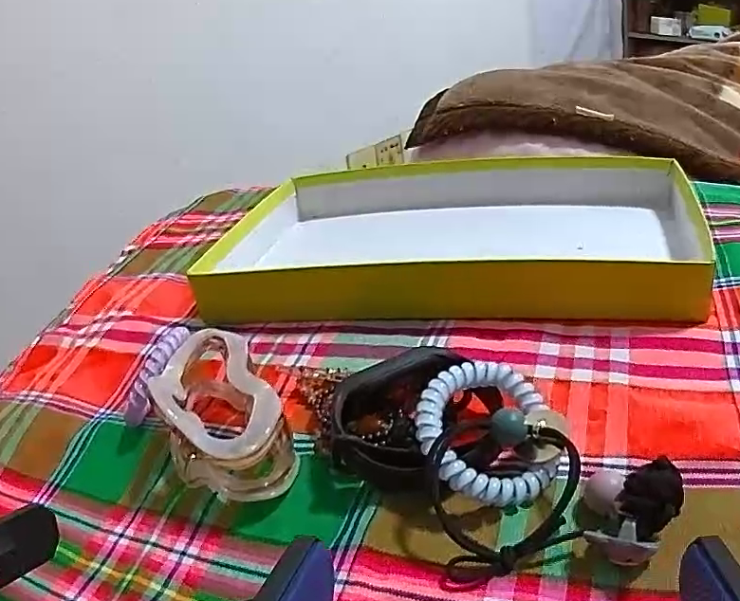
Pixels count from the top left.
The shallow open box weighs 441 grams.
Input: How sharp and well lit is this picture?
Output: It is fairly bright and clear enough to make out the objects, though fine details look a little soft.
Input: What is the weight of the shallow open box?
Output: 441 grams
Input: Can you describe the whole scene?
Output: An open, empty yellow-green box with a white inside sits on a colourful plaid cloth. In front of it is a group of hair accessories, including coiled ties, a clear and cream wavy item and black elastic pieces. Behind are a plain pale wall, a brown blanket and part of a shelf.
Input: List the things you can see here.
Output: There is a shallow open box, a plaid cloth, coiled hair ties, a cream and clear wavy item, black hair accessories, a black elastic with beads, a brown blanket and a shelf.
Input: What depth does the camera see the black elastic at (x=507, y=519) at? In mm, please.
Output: ~177 mm
